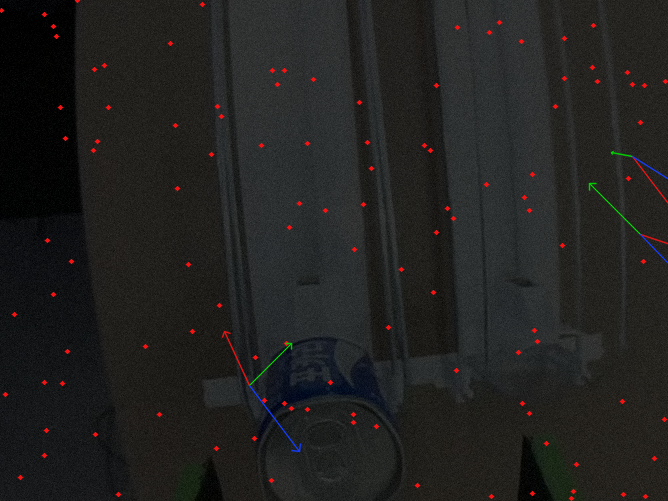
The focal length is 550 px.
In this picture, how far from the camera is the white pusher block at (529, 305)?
About 26.6 centimeters.
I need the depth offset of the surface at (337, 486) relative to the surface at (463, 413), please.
About -14.8 centimeters.
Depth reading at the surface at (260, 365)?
About 31.3 centimeters.
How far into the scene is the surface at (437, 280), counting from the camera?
About 31.2 centimeters.
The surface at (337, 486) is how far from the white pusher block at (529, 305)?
About 14.2 centimeters.
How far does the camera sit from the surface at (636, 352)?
About 32.8 centimeters.
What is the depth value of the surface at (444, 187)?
About 30.7 centimeters.
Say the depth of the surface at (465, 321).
About 31.0 centimeters.
